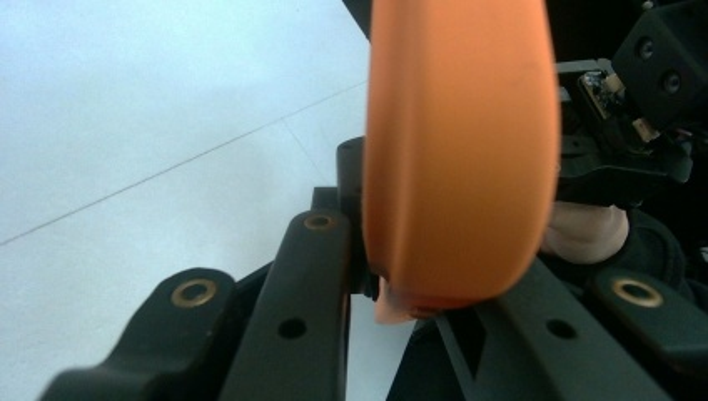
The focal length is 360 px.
Tell me: the point located at [460, 151] or pixel [242, 29], which is nearer the camera?
the point located at [460, 151]
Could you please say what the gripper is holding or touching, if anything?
It appears to be holding a smooth, rounded orange object.
Depth-wise, pixel [331, 20] or pixel [418, 283]: which comes first?
pixel [418, 283]
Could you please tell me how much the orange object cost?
I'm afraid the photo can't tell me what the orange object cost.
Q: distance between pixel [328, 144] and the point located at [460, 151] (metres)? Round it.
0.27 metres
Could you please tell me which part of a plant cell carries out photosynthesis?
Photosynthesis takes place in the chloroplasts.
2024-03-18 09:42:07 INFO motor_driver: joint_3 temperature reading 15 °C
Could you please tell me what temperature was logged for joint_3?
15 °C
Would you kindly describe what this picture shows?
A close-up view past dark gripper parts shows a smooth, rounded orange object, with a pale, lined surface on the left and dark equipment on the right.
depth from camera for pixel [632, 177]
Measure in metres. Round it.
0.16 metres
